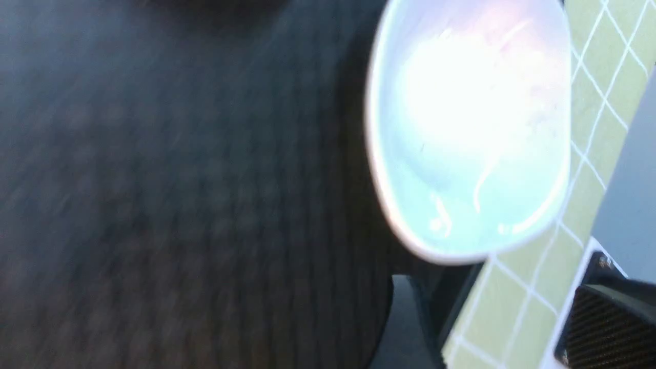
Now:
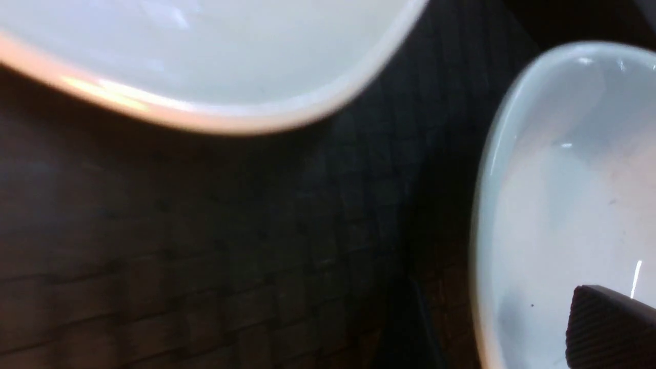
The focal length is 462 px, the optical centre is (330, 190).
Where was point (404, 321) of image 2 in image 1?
on the gripper
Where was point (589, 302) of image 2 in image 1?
on the gripper
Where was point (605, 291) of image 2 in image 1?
on the gripper
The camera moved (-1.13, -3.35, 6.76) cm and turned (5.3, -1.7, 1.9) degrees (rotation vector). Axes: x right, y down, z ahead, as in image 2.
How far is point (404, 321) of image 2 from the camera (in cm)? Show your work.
Same point in image 1: it moves with the camera, so can't triangulate
Depth ≈ 9.2 cm
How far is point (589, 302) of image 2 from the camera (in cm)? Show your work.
Same point in image 1: it moves with the camera, so can't triangulate
Depth ≈ 10.5 cm
